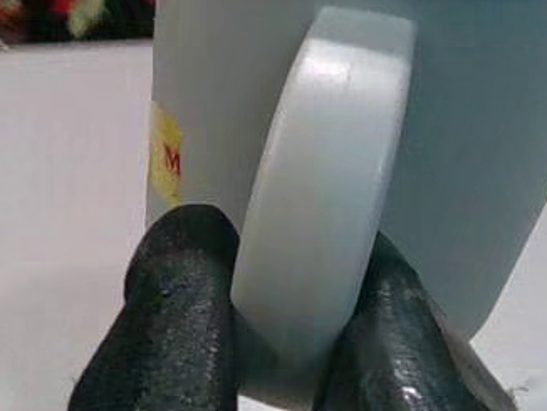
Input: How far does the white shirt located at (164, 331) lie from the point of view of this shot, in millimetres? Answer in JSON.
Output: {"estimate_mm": null}
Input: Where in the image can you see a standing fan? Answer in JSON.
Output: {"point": null}
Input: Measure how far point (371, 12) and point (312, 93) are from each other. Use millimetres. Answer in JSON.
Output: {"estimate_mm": 19}
